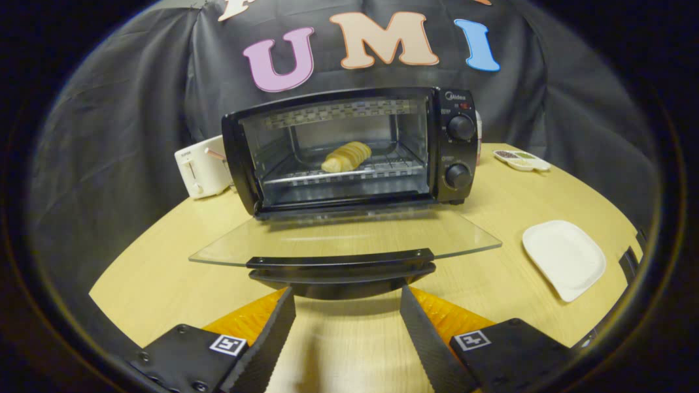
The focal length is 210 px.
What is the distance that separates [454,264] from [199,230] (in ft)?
1.461

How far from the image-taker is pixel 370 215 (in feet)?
1.077

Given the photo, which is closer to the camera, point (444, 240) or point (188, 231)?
point (444, 240)

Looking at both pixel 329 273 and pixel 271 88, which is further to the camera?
pixel 271 88

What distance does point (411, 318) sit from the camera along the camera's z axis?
4.15 inches

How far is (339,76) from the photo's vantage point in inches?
25.05

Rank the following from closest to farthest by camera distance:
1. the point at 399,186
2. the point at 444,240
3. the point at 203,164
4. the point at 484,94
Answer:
1. the point at 444,240
2. the point at 399,186
3. the point at 203,164
4. the point at 484,94

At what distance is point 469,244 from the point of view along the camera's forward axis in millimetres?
234

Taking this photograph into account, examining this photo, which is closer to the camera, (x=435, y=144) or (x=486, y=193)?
(x=435, y=144)

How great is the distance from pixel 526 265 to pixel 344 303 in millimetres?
220

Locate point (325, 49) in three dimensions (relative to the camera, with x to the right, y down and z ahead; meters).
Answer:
(-0.081, -0.599, 0.576)

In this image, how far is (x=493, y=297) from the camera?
0.156 meters

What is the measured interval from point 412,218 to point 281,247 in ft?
0.650

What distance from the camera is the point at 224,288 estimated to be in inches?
8.38

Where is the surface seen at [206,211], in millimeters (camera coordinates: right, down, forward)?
(-336, 37, 421)

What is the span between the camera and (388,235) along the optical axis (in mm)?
281

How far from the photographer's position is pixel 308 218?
1.074 ft

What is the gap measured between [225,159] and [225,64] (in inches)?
22.96

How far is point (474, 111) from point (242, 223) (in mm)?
425

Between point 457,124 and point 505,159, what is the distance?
0.397 meters

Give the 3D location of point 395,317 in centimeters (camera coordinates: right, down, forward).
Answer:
(4.2, 12.6, 16.2)

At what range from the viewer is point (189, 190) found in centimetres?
48.1

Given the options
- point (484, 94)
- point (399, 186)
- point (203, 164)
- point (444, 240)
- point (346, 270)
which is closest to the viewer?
point (346, 270)
